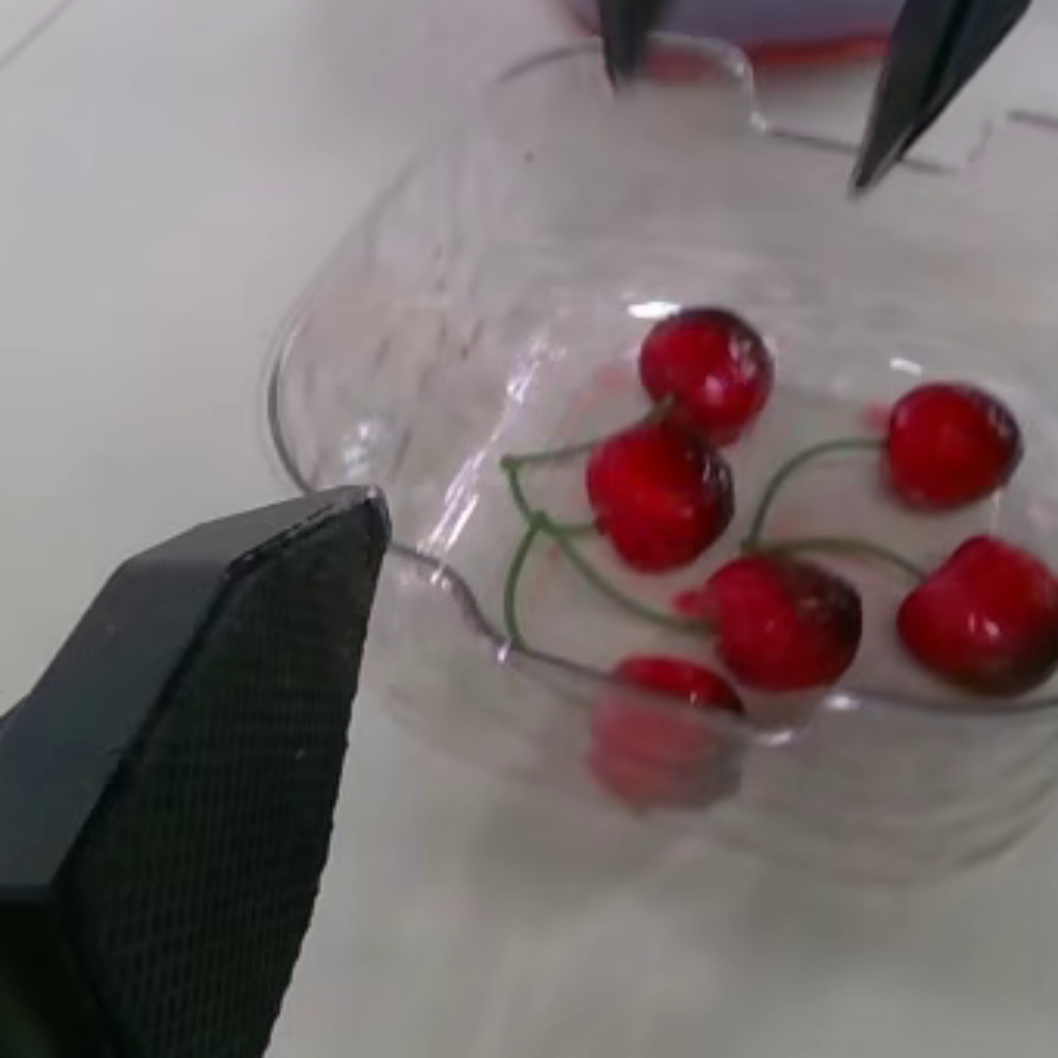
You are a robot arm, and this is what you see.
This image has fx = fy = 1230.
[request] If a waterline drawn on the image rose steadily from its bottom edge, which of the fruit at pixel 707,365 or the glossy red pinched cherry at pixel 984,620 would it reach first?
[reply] the glossy red pinched cherry
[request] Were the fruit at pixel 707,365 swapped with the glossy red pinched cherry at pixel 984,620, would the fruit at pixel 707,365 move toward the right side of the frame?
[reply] yes
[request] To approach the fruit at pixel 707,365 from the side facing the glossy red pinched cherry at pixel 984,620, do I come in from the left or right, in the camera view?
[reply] right
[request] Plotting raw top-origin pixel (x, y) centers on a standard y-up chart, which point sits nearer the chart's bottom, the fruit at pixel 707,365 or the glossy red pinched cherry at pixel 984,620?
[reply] the fruit
